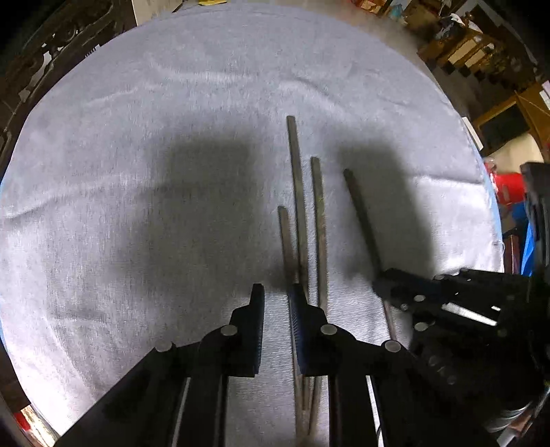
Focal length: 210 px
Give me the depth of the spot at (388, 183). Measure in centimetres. 14.6 cm
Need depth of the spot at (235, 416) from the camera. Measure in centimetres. 10.1 cm
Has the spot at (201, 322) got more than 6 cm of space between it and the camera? yes
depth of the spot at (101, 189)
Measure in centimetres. 10.8 cm
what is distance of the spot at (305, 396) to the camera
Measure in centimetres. 11.1 cm
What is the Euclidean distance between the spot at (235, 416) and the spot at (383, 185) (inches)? 7.8 in
